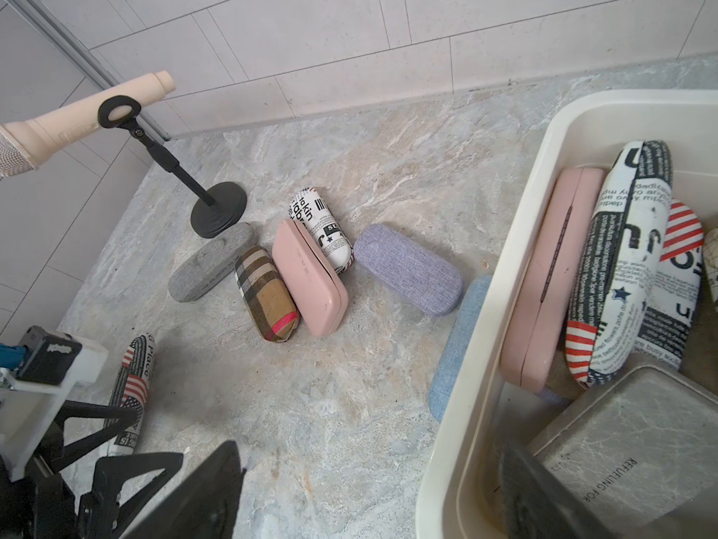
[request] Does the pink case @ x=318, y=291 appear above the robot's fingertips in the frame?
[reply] yes
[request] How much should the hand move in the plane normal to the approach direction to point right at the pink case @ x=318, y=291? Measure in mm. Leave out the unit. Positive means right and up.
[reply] -60, -103
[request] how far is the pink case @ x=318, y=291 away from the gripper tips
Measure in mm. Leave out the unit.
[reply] 300
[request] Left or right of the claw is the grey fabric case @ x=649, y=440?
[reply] right
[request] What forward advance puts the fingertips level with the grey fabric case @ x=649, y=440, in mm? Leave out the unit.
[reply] 68
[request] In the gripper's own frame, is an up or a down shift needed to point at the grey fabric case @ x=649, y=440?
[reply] down
